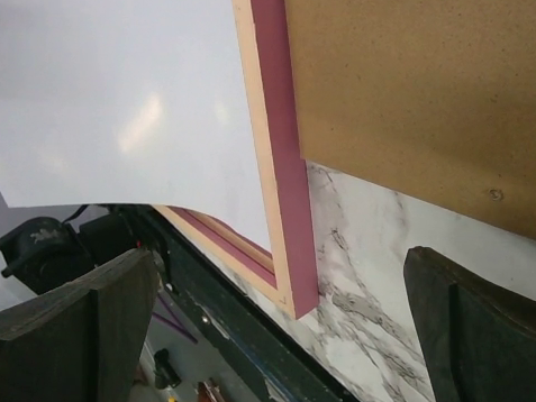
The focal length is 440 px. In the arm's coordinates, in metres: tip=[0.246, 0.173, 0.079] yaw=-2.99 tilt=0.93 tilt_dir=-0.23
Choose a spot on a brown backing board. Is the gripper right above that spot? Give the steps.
Brown backing board: at (473, 64)
Where the gripper would land: (401, 195)
Error right in the picture ~ 0.021 m
Error up in the picture ~ 0.058 m
Picture right, in the arm's axes = (cos(yaw), sin(yaw)) = (cos(-2.99), sin(-2.99)) = (-0.989, -0.151)
Picture up, in the arm's axes = (-sin(yaw), cos(yaw)) = (0.151, -0.989)
Move = error right * picture right + error up * picture up = 0.021 * (-0.989, -0.151) + 0.058 * (0.151, -0.989) = (-0.012, -0.061) m
Goal = tip + move = (0.246, 0.173) + (-0.012, -0.061) = (0.234, 0.112) m
Length of the move = sqrt((-0.012)**2 + (-0.061)**2) = 0.062 m
Lined up (within 0.02 m)? 0.062 >= 0.02, so no
